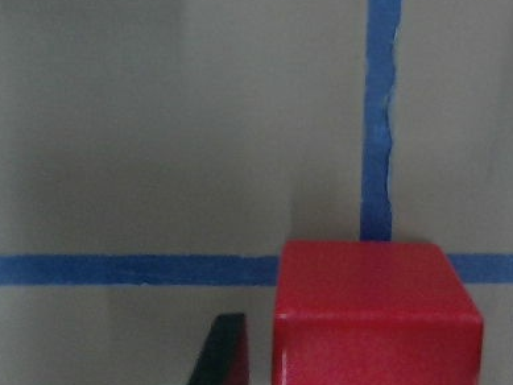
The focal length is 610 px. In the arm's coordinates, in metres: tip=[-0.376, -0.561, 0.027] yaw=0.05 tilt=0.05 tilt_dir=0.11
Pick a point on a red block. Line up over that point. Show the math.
Red block: at (379, 325)
Going straight down, the gripper lands at: (379, 339)
Gap right in the image: about -0.002 m
Gap up in the image: about 0.012 m
Image right, in the arm's axes = (cos(yaw), sin(yaw)) = (cos(0.05), sin(0.05)) = (0.999, 0.050)
Image up, in the arm's axes = (-sin(yaw), cos(yaw)) = (-0.050, 0.999)
Move = gap right * image right + gap up * image up = -0.002 * (0.999, 0.050) + 0.012 * (-0.050, 0.999) = (-0.003, 0.012) m
Goal = tip + move = (-0.376, -0.561) + (-0.003, 0.012) = (-0.379, -0.549) m
Distance to move = sqrt((-0.003)^2 + 0.012^2) = 0.012 m
Already lined up (within 0.02 m)? 0.012 < 0.02, so yes
